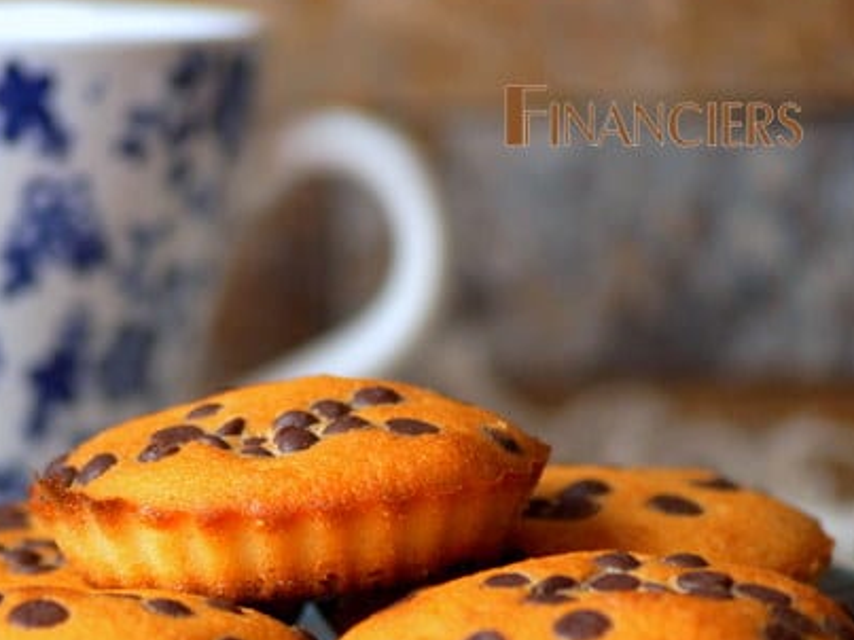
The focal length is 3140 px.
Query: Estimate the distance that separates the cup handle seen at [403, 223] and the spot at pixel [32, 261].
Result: about 89 mm
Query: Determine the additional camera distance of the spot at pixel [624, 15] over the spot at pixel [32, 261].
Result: about 156 mm
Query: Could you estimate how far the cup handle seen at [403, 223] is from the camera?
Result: about 505 mm
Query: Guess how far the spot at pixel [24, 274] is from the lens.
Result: about 435 mm
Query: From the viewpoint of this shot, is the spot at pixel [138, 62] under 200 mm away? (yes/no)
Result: no
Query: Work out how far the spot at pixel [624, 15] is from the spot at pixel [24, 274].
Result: about 196 mm
